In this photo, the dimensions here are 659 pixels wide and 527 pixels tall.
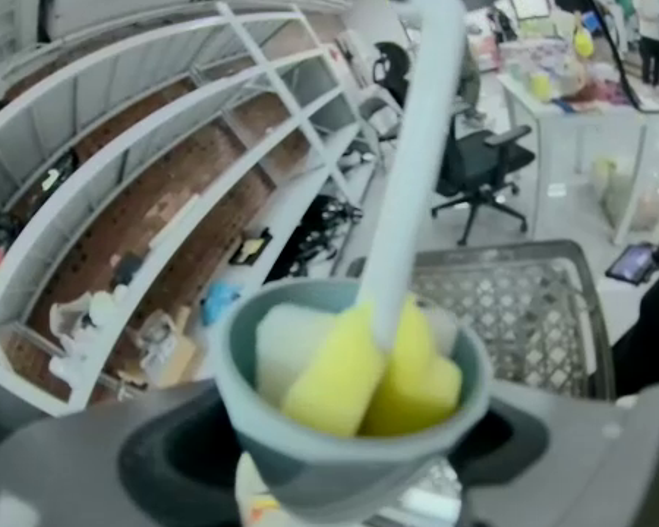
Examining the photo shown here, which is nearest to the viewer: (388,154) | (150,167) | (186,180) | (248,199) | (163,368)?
(163,368)

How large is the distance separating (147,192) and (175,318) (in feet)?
2.788

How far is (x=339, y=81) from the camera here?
5.919 ft

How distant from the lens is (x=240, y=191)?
1.661 meters

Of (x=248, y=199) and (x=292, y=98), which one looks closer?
(x=292, y=98)

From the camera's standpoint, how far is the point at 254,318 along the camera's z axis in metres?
0.089

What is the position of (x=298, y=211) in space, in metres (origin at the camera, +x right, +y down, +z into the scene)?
(-0.191, -0.315, 1.314)

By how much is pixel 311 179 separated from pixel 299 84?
1349 mm

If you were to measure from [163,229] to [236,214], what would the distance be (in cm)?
87.2

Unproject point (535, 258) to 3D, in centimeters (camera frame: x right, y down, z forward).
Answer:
(45.4, -1.4, 37.7)

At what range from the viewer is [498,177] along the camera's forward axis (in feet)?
2.822

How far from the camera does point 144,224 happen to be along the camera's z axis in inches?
43.90

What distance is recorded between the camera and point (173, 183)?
4.116 feet

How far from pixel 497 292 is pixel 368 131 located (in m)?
2.232

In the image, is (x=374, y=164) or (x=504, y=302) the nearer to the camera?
(x=504, y=302)

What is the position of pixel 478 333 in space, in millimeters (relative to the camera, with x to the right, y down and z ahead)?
(294, 138, 374)

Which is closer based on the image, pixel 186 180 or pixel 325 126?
pixel 186 180

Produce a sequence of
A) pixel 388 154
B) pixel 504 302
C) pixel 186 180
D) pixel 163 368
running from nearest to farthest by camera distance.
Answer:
pixel 504 302 → pixel 163 368 → pixel 186 180 → pixel 388 154

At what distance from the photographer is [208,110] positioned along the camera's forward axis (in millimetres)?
1170

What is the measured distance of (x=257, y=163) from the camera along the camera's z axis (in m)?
1.773

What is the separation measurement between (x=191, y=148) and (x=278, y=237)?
0.983m

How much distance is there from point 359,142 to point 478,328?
2.386 m

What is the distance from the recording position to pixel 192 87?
1.283m
